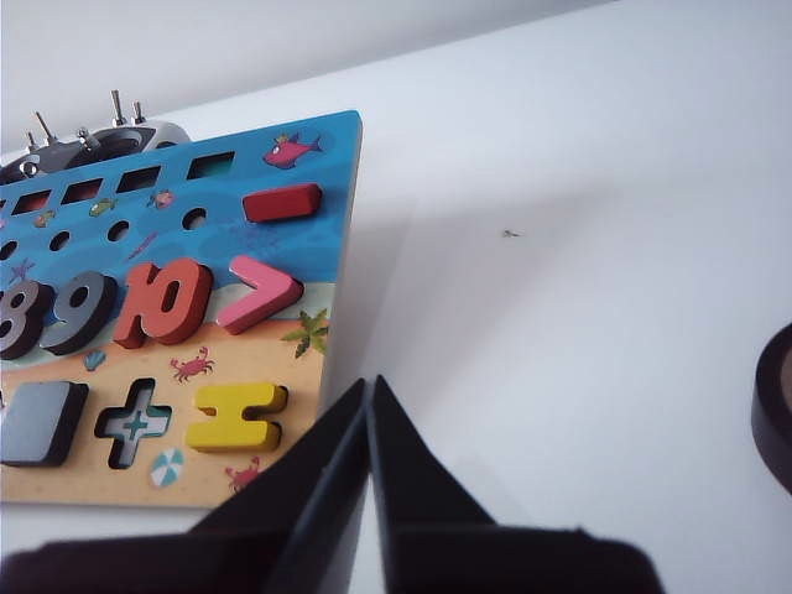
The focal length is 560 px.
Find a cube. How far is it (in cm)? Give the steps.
Position in the image: (41, 422)
Endpoints: (26, 465), (53, 383)
Size in pixels = sqrt((53 - 26)**2 + (465 - 383)**2) = 86 px
Physical size ~ 3.5 cm
Depth = focal length * physical size / size in pixels = 560 * 3.5 / 86 = 22.8 cm
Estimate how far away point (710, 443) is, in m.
0.185
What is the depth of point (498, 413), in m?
0.214
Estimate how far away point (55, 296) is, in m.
0.282
